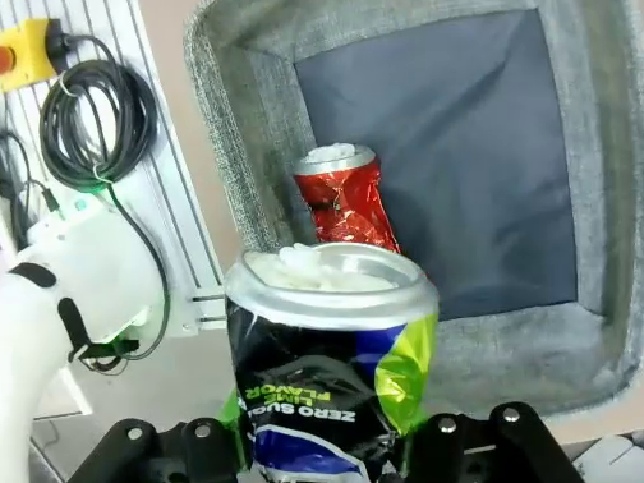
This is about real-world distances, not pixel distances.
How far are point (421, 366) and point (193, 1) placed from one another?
28.5cm

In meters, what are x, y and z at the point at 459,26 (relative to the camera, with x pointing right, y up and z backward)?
(0.084, 0.130, -0.250)

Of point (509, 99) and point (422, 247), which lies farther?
point (422, 247)

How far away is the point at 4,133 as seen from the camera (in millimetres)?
514

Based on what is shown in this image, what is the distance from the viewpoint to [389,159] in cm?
29.3

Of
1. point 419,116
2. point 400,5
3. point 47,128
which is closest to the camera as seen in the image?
point 400,5

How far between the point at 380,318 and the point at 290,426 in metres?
0.034

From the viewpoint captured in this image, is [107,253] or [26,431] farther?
[107,253]

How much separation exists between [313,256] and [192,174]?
239 mm

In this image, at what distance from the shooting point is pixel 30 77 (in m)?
0.427

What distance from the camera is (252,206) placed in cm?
25.3

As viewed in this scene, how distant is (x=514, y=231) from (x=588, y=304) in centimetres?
8.1

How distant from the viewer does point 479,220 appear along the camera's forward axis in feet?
0.969

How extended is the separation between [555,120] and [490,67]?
5.3 centimetres

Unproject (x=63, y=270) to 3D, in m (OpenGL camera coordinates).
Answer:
(-0.267, -0.030, -0.423)

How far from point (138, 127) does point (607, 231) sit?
0.457m

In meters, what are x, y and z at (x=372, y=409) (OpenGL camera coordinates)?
(0.012, -0.041, -0.106)

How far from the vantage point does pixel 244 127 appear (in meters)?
0.255

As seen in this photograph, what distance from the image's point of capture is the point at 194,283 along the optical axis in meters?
0.552

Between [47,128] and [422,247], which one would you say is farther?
[47,128]

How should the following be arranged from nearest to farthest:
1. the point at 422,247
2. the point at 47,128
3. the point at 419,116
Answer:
the point at 419,116
the point at 422,247
the point at 47,128

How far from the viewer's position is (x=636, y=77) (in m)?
0.175

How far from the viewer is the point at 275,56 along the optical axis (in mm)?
275
